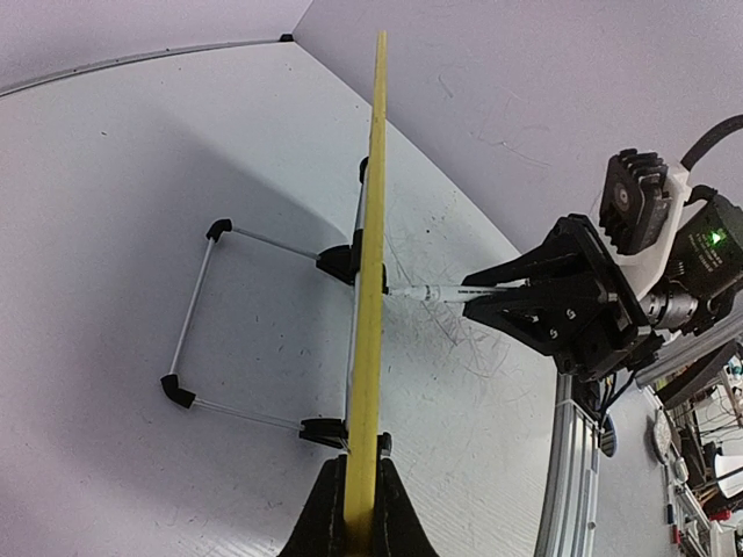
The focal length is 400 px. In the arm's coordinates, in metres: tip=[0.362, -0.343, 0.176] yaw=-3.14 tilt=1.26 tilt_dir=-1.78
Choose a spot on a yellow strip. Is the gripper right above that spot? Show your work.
Yellow strip: pixel (367, 359)
Spot straight below the gripper: (207, 514)
Gap right in the picture ≈ -0.013 m (as if seen from straight overhead; perspective puts the point's pixel right of the landing spot)
Gap up in the picture ≈ 0.020 m
Picture right, in the arm's axes = (cos(yaw), sin(yaw)) = (cos(-3.14), sin(-3.14)) = (-1.000, -0.002)
Picture up, in the arm's axes = (-sin(yaw), cos(yaw)) = (0.002, -1.000)
Move = gap right · picture right + gap up · picture up = -0.013 · (-1.000, -0.002) + 0.020 · (0.002, -1.000) = (0.013, -0.020) m
Goal = tip + move = (0.362, -0.343) + (0.013, -0.020) = (0.375, -0.363) m
Length of the move = √(0.013² + (-0.020)²) = 0.024 m
Lined up (within 0.02 m)? 0.024 ≥ 0.02, so no
